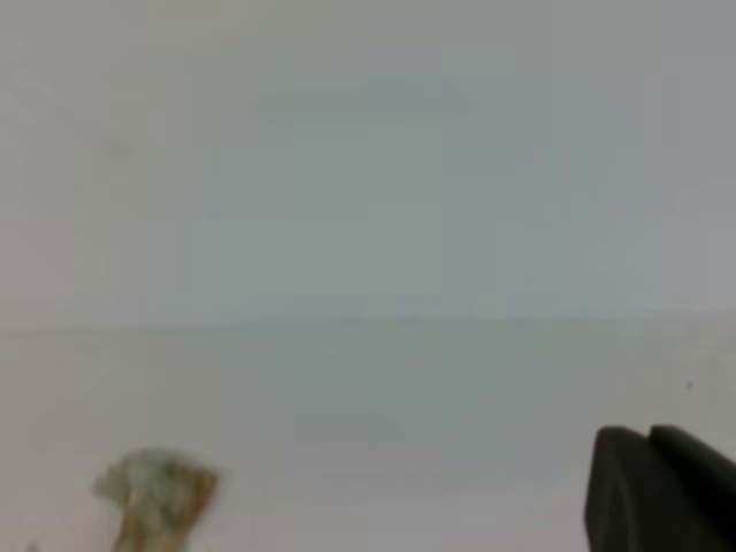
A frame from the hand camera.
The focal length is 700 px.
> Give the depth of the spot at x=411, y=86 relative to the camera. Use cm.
about 48.8 centimeters
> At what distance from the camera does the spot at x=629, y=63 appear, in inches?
about 19.0 inches
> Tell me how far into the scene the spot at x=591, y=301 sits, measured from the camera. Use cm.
about 64.1 centimeters
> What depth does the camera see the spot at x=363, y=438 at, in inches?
about 21.6 inches
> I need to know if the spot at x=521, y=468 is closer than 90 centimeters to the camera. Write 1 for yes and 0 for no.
1
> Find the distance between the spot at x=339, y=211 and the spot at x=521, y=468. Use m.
about 0.243 meters
